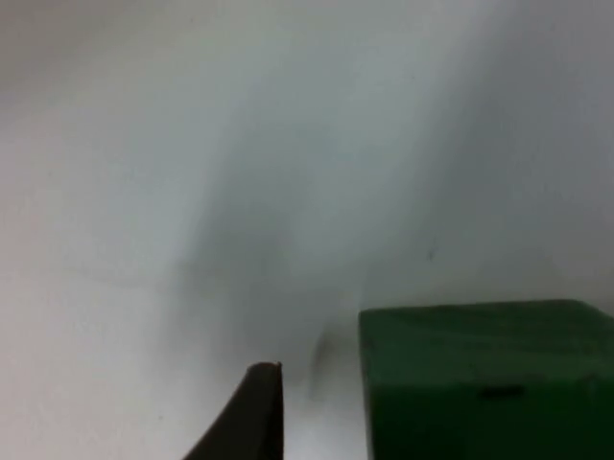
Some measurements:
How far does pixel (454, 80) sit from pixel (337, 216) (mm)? 40 millimeters
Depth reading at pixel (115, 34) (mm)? 132 millimeters
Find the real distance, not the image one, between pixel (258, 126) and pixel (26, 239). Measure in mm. 61 millimeters
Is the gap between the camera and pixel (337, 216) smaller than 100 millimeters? no
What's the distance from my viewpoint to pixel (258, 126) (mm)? 133 millimeters
